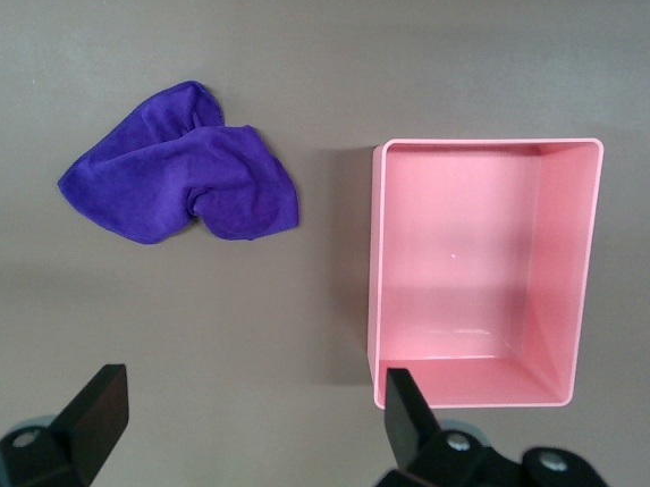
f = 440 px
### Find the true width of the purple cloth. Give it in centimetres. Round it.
about 22 centimeters

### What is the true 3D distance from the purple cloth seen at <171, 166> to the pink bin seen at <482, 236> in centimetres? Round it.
about 42 centimeters

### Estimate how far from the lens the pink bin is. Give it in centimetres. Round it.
about 59 centimeters

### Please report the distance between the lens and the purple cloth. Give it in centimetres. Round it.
about 56 centimeters

